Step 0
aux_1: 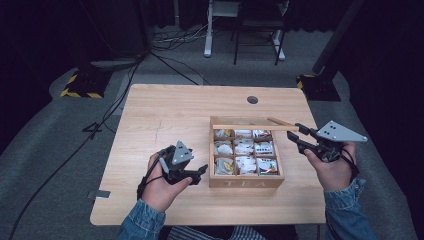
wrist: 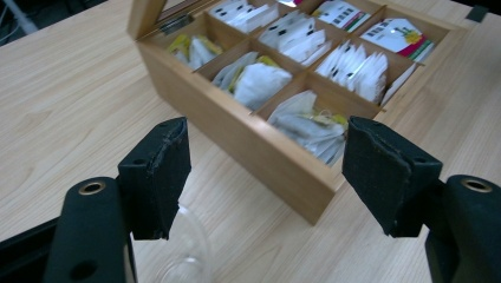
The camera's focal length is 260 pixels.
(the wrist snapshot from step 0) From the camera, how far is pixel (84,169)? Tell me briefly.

255 millimeters or so.

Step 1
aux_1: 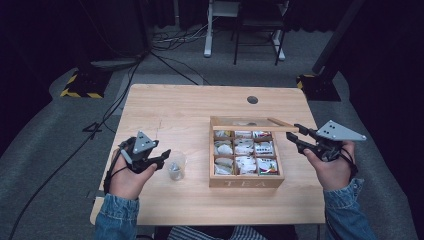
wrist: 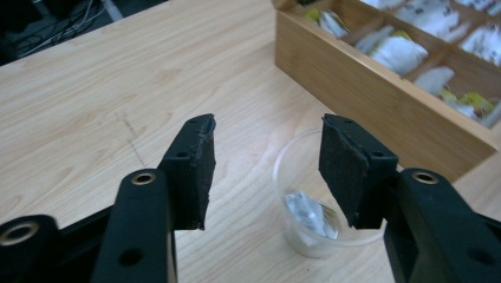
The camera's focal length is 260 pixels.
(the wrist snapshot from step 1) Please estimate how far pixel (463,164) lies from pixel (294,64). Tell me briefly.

About 188 millimeters, straight-line.

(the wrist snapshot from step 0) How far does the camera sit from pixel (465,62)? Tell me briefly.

It's roughly 329 millimeters from the lens.

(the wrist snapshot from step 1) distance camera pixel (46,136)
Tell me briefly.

292 millimeters or so.

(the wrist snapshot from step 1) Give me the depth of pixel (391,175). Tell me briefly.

About 78 millimeters from the camera.

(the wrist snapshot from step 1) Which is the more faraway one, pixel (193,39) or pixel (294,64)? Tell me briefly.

Pixel (193,39) is further.

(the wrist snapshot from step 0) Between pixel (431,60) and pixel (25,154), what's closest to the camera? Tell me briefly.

Pixel (431,60), I think.

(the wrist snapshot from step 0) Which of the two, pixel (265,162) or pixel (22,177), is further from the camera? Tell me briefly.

Farther: pixel (22,177)

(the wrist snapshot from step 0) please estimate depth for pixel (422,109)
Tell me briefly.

Close to 286 millimeters.

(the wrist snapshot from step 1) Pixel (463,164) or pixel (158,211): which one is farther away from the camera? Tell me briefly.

Pixel (463,164) is the more distant one.

